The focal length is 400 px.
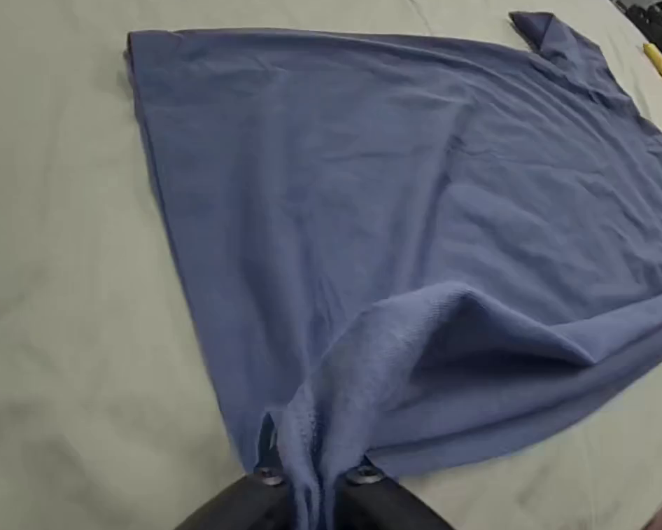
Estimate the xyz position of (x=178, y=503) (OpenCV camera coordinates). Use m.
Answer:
(-0.071, 0.113, 0.156)

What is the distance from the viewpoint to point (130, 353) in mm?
180

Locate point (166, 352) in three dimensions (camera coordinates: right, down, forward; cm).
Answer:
(-8.3, 4.4, 18.5)

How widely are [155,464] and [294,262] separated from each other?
0.13 metres

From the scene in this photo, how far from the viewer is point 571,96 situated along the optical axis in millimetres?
407

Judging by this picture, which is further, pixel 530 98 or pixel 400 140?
pixel 530 98

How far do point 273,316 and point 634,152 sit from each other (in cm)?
50.8

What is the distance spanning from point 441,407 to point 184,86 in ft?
0.89

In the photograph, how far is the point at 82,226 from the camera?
0.20 meters

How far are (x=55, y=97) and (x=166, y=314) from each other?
0.19 meters

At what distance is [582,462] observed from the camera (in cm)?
22.9

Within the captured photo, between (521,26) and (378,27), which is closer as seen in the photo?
(378,27)

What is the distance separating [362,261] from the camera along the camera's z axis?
238 millimetres

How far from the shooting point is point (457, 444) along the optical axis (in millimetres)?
205

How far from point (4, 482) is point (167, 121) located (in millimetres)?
238

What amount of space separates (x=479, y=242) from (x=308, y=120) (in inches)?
5.90

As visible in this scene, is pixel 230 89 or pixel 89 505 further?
pixel 230 89

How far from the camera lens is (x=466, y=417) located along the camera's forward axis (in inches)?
8.33

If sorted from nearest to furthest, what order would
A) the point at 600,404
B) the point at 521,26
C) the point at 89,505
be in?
the point at 89,505
the point at 600,404
the point at 521,26

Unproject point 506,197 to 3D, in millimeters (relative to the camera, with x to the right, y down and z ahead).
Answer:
(143, -55, 300)

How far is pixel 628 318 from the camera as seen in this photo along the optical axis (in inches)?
11.06

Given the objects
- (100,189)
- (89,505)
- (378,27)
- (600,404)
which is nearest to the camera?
(89,505)

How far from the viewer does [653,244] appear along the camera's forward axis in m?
0.35
